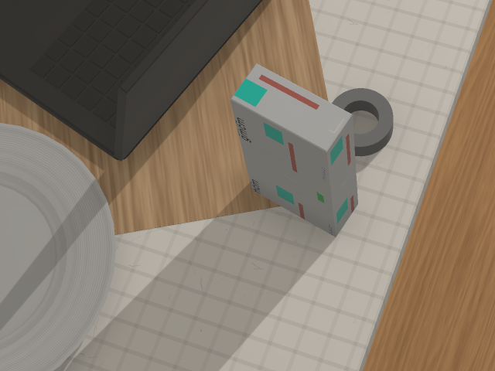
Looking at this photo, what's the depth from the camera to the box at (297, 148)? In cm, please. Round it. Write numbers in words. Ninety-seven centimetres
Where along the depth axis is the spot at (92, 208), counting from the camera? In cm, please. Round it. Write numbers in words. One hundred twelve centimetres
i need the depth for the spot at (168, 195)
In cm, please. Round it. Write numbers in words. One hundred thirteen centimetres
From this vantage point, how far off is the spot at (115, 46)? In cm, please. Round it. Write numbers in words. One hundred eighteen centimetres
